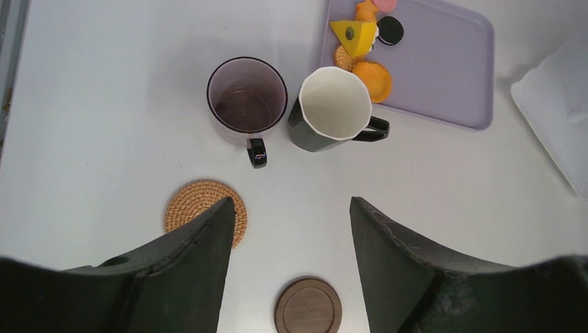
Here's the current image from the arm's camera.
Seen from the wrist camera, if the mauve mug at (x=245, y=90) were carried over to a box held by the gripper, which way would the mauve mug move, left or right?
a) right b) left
a) right
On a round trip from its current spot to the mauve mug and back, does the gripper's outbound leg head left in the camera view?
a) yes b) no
a) yes
